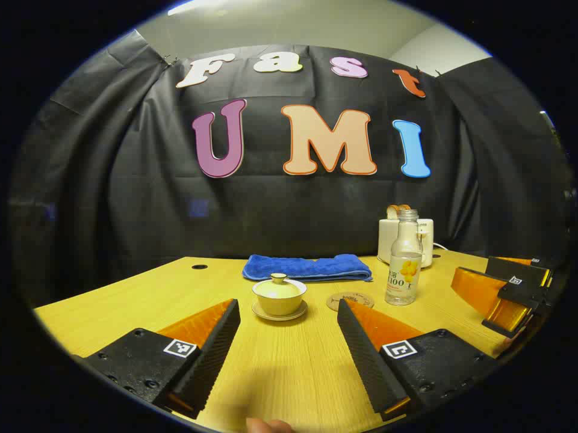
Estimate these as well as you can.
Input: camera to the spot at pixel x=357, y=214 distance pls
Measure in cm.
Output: 65.5cm or so.
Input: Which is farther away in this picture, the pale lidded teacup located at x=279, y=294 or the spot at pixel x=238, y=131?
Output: The spot at pixel x=238, y=131 lies farther out.
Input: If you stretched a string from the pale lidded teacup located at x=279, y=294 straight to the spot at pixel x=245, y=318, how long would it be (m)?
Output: ~0.084m
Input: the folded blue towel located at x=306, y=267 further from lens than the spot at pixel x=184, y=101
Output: no
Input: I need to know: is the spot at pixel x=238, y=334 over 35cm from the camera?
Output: no
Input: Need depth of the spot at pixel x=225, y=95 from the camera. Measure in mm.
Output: Roughly 637mm.
